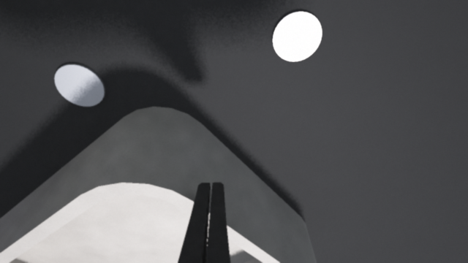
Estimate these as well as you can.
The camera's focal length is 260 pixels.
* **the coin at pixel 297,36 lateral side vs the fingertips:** right
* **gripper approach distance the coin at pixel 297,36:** 5.5 cm
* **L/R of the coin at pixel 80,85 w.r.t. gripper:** left
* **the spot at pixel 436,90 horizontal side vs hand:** right
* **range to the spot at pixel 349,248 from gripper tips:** 21.6 cm
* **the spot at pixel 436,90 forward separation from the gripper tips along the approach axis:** 5.9 cm
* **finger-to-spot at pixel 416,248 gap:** 26.8 cm
